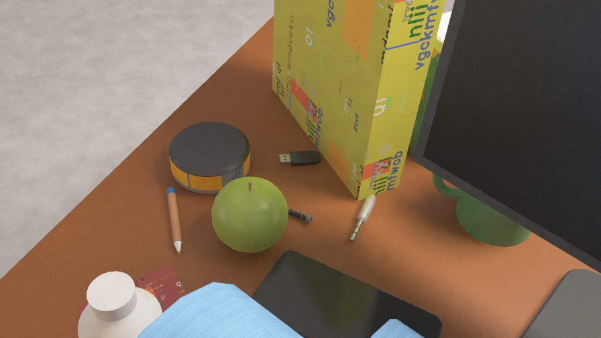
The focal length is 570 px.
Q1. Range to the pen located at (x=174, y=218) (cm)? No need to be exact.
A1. about 56 centimetres

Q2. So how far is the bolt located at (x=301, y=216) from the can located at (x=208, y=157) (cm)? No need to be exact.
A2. about 11 centimetres

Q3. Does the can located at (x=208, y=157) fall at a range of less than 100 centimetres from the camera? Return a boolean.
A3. true

